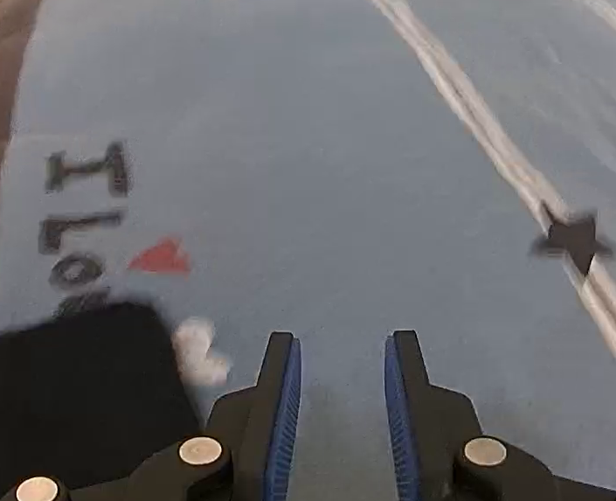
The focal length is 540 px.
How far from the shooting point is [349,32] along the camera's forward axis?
29.3 centimetres

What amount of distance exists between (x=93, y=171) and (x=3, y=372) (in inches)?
3.78

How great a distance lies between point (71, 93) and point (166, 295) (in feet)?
0.45

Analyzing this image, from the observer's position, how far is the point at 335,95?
25.6cm

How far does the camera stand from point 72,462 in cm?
14.5

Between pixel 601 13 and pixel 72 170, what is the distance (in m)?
0.37

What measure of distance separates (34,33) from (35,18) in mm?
22

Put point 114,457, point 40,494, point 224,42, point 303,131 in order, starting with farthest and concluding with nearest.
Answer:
point 224,42 → point 303,131 → point 114,457 → point 40,494

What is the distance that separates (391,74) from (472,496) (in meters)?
0.23

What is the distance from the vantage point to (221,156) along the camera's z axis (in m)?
0.23

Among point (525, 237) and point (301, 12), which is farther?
point (301, 12)

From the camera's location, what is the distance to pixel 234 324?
179 millimetres

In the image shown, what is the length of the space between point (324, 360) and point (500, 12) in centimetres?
27.0

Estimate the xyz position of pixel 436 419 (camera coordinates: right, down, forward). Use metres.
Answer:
(0.021, 0.028, 0.086)

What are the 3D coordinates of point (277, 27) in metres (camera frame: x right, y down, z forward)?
(-0.018, -0.126, 0.295)

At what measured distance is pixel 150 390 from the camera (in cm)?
16.2

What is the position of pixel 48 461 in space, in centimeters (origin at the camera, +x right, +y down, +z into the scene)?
(-7.9, 6.5, 14.5)

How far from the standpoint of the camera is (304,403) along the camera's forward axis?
0.16 metres

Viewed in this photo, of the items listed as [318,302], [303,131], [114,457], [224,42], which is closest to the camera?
[114,457]

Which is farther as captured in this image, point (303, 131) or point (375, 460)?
point (303, 131)

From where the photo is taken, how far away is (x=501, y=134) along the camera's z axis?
0.24 m

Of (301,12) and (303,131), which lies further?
(301,12)

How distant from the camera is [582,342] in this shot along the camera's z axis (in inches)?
6.95
